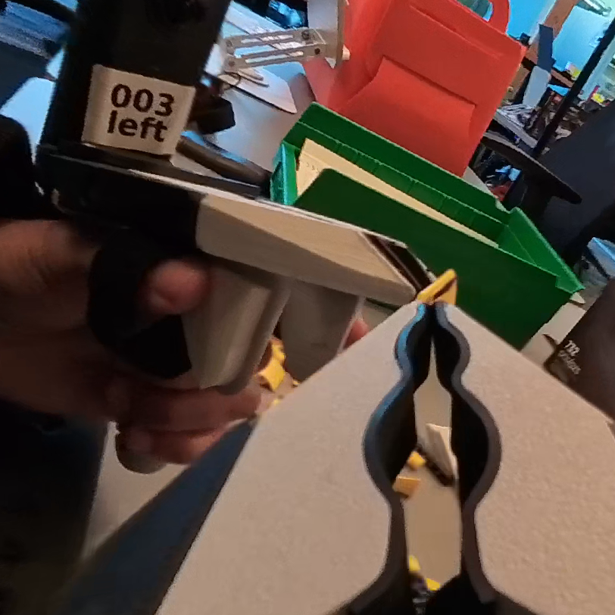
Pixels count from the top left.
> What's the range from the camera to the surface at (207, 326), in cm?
Roughly 19.2 centimetres.
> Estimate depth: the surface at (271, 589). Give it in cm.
Roughly 7.0 centimetres.
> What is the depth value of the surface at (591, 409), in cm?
Roughly 9.0 centimetres.
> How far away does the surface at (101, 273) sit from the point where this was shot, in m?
Roughly 0.199 metres.
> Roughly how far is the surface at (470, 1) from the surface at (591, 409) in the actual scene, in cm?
Roughly 228.1 centimetres.
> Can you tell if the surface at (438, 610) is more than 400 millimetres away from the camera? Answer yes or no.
No.
